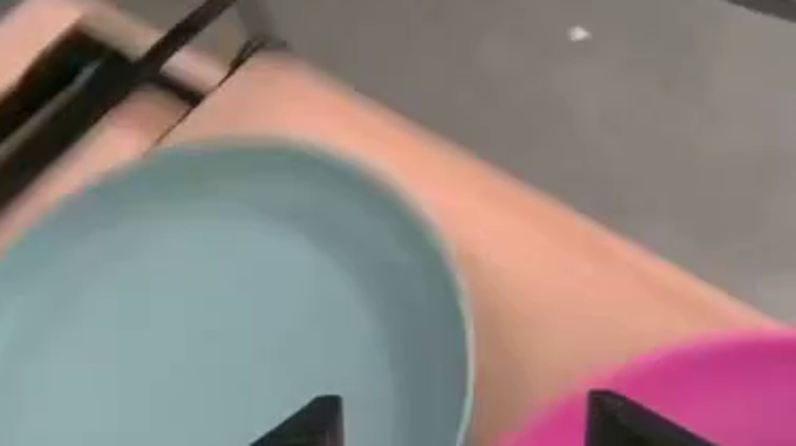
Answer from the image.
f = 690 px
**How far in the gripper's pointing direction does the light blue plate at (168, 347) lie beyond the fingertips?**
0.119 m

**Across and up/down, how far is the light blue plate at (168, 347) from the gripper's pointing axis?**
Left by 0.091 m; down by 0.041 m

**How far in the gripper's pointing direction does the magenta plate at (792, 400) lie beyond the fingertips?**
0.048 m

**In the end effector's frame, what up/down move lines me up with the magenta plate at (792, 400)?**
Down by 0.023 m

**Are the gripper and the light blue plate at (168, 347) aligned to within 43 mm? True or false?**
False

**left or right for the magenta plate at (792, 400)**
Right

